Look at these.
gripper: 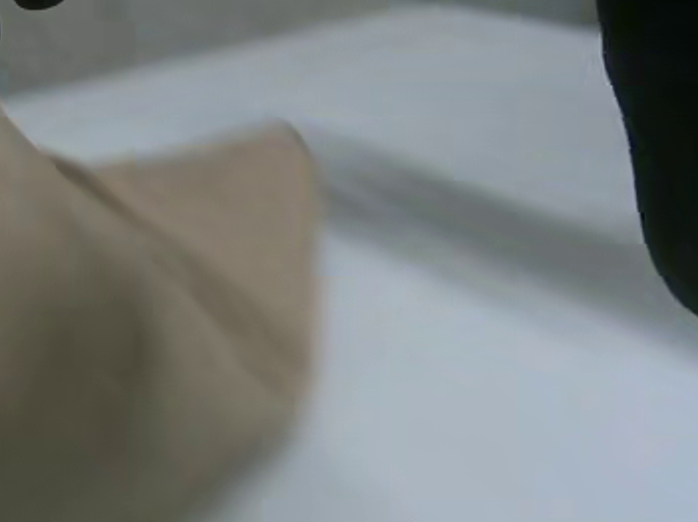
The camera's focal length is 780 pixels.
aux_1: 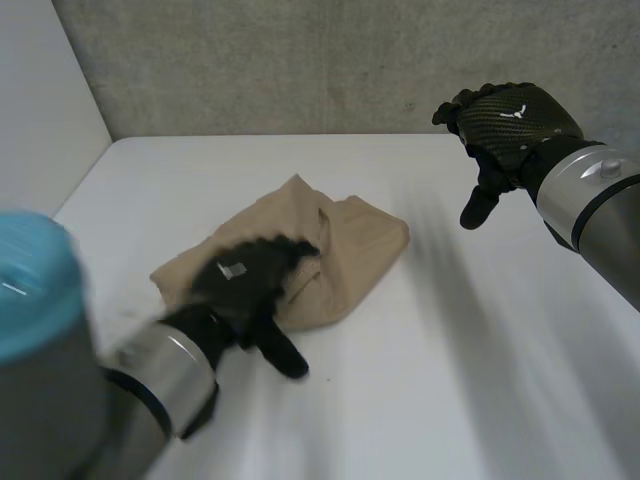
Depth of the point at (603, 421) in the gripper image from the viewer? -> Approx. 321 millimeters
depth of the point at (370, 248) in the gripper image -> Approx. 443 millimeters
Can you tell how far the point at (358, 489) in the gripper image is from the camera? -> Approx. 292 millimeters
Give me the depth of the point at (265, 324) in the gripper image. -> Approx. 374 millimeters
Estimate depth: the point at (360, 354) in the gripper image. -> Approx. 362 millimeters
